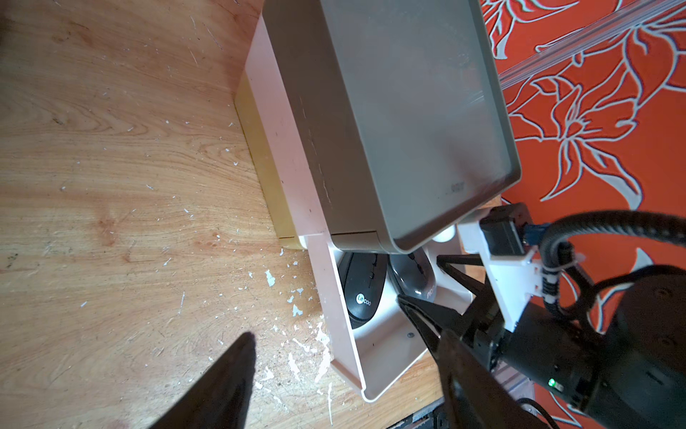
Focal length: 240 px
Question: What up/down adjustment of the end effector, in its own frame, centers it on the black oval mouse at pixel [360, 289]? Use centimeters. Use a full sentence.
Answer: The up/down offset of the black oval mouse at pixel [360, 289] from the tool axis, in the end effector's frame, is 12.1 cm down.

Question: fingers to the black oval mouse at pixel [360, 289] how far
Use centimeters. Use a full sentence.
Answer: The distance separating the black oval mouse at pixel [360, 289] from the fingertips is 19.4 cm.

